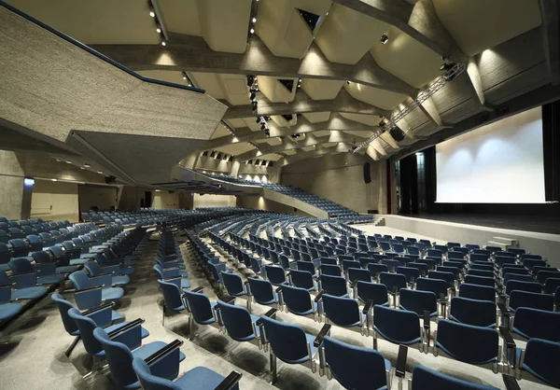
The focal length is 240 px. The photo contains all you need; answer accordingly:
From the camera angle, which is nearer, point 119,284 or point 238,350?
point 238,350

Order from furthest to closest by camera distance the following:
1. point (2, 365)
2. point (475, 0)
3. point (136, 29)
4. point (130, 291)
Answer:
point (136, 29)
point (475, 0)
point (130, 291)
point (2, 365)

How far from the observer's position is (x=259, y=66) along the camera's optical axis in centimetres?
858

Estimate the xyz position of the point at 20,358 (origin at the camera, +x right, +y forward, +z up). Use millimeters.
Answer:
(-2988, 2781, -1883)

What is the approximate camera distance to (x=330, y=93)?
472 inches

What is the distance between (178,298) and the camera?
11.2 ft

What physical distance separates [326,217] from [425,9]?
17.6 meters

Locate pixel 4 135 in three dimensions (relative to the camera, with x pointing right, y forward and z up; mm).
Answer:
(-6426, 5637, 1381)

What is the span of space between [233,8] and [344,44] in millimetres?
3524

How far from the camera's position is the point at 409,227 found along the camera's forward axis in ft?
50.1

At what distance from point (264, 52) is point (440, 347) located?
9.32m

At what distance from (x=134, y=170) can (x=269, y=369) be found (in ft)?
20.8

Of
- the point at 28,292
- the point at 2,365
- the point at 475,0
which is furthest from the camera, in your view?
the point at 475,0

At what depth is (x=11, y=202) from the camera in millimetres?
12922

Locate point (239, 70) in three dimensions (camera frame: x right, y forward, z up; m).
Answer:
(-1.43, 8.50, 4.38)

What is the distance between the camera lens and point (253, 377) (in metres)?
2.50

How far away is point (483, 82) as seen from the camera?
8.46 meters

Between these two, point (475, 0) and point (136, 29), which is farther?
point (136, 29)

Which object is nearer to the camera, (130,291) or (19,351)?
(19,351)

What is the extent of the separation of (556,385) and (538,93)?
10.3m

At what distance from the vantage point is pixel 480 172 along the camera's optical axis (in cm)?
1227

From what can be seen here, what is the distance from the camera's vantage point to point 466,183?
13.1 m

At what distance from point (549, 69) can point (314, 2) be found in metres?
6.59
